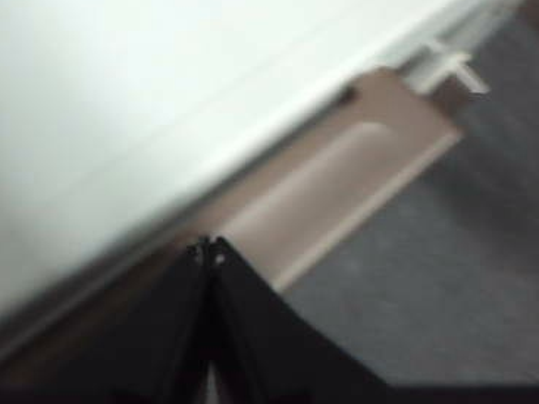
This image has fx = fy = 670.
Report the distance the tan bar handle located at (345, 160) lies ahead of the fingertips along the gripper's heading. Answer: 0.041 m.
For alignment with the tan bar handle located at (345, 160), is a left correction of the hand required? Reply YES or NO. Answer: NO.
